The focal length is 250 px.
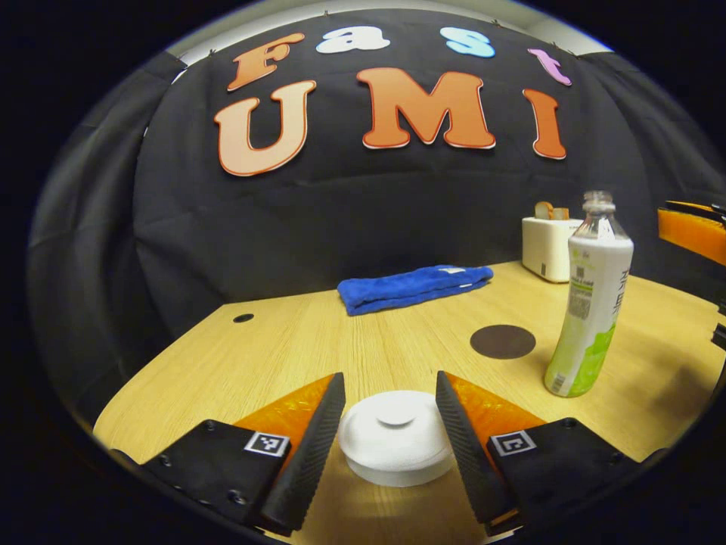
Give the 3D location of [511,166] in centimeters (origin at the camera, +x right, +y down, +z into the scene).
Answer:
(40.2, -33.9, 51.9)

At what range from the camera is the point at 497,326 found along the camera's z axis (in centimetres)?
33.3

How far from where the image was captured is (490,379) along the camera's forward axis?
0.736 ft

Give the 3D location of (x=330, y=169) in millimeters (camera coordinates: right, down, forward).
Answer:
(-84, -286, 547)

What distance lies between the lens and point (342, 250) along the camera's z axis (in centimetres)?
61.9

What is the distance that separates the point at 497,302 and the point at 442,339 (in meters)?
0.17

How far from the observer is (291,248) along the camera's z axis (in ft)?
2.00

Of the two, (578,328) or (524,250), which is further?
(524,250)

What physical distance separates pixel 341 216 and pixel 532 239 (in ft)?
1.59

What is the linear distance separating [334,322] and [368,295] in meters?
0.09

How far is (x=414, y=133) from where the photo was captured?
20.01 inches

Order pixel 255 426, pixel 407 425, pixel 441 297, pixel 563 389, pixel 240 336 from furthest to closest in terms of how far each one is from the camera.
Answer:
pixel 441 297, pixel 240 336, pixel 563 389, pixel 407 425, pixel 255 426

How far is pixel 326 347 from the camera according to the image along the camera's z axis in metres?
0.37

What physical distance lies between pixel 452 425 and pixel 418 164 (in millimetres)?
604

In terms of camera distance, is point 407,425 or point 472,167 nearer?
point 407,425

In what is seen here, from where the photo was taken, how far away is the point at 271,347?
386mm

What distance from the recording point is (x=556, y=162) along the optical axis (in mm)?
490
